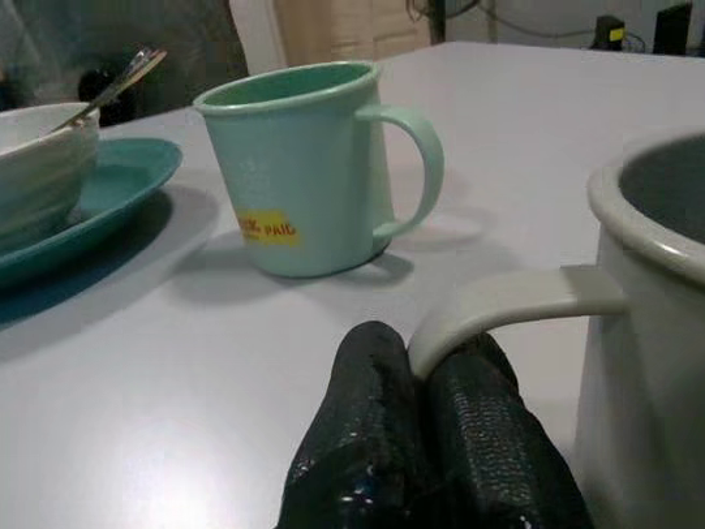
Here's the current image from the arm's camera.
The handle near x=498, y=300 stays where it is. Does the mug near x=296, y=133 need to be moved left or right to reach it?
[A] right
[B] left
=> A
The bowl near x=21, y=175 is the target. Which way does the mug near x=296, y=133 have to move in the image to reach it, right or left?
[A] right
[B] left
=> B
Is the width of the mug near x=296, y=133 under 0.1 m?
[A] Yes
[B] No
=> A
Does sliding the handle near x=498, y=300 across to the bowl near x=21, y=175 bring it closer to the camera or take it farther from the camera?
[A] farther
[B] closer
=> A
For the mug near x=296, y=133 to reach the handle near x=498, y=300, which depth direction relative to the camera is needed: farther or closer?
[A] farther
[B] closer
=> B
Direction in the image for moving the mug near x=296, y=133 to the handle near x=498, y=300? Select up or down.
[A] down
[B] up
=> A
